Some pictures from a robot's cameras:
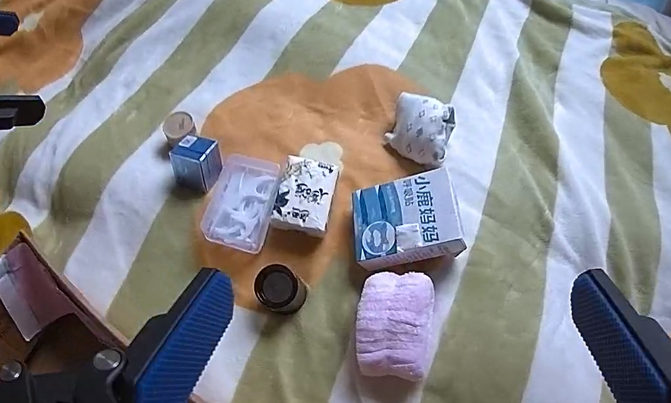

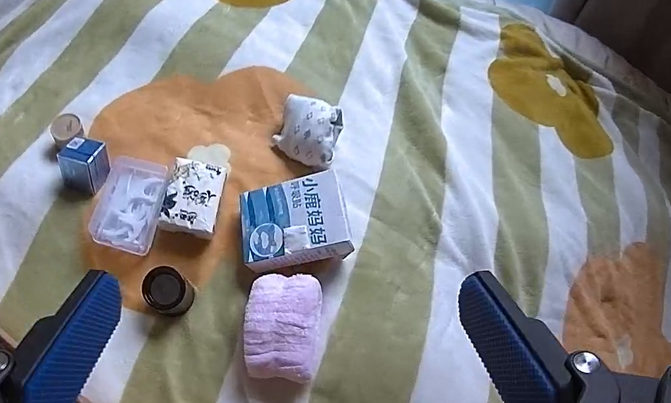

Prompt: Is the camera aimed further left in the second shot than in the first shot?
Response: no

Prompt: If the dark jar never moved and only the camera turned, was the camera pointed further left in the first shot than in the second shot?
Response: yes

